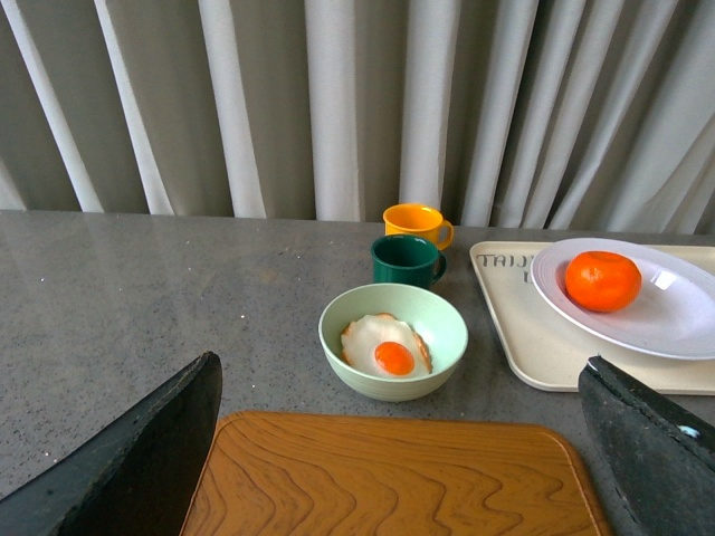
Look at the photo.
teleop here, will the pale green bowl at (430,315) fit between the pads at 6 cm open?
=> nope
